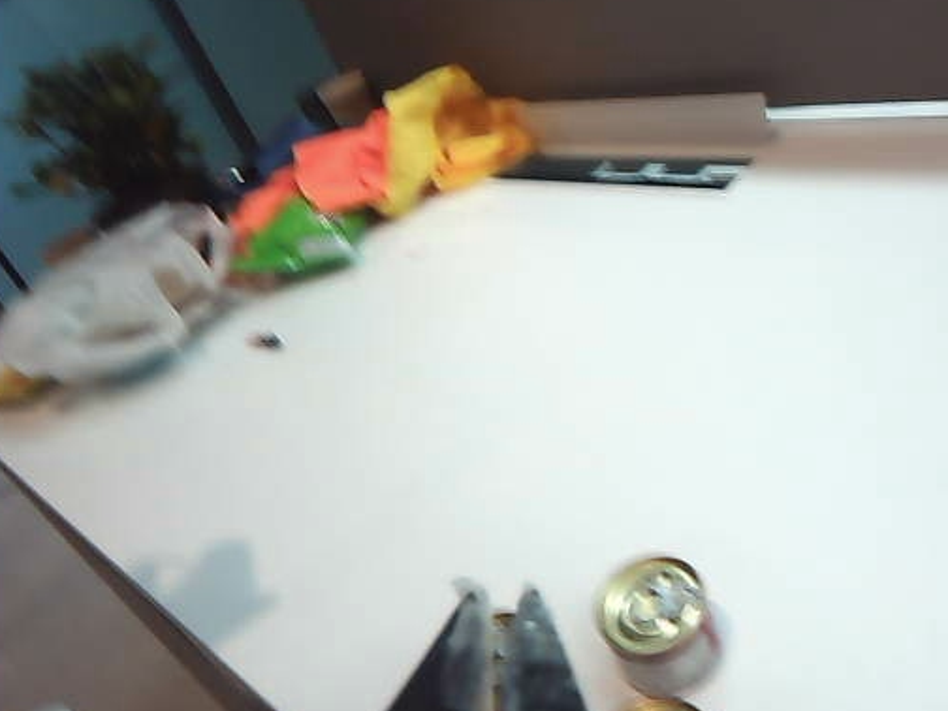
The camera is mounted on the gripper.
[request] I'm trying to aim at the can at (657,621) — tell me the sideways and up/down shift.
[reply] 0.038 m to the right and 0.271 m down
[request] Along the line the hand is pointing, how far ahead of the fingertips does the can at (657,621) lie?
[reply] about 0.197 m
